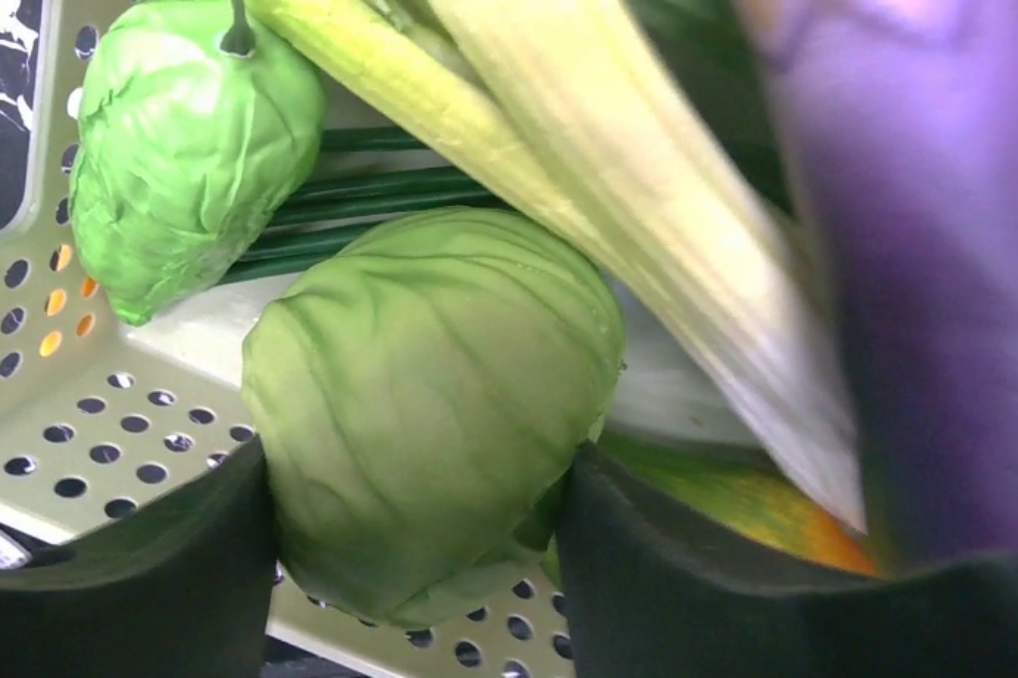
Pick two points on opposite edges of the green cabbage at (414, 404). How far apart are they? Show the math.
Physical size ≈ 6.4 cm
Endpoints: (253, 331), (563, 472)
Apparent size = √((563 - 253)² + (472 - 331)²) = 341 px
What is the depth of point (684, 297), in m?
0.123
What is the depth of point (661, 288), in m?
0.125
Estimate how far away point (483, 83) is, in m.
0.104
